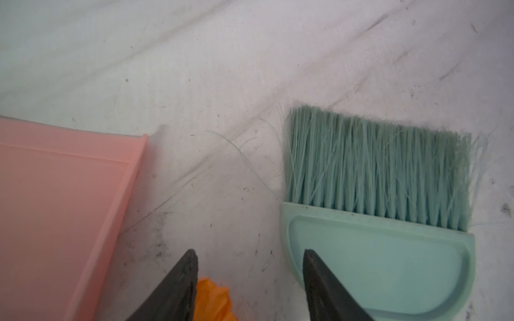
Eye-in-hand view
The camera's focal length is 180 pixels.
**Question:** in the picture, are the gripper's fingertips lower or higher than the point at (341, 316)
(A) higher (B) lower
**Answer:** (A)

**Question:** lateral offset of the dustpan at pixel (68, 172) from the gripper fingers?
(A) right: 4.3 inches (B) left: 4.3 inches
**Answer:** (B)

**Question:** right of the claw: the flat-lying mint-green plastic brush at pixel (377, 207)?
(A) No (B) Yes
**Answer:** (B)

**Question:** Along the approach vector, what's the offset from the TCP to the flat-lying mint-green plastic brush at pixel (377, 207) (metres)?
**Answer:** 0.031 metres

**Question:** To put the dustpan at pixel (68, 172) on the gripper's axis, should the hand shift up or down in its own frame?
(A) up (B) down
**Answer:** (A)

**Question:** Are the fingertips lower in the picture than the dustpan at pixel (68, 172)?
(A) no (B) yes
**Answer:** (B)

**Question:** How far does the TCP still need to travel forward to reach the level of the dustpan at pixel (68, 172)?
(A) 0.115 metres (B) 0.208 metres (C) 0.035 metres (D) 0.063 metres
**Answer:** (C)

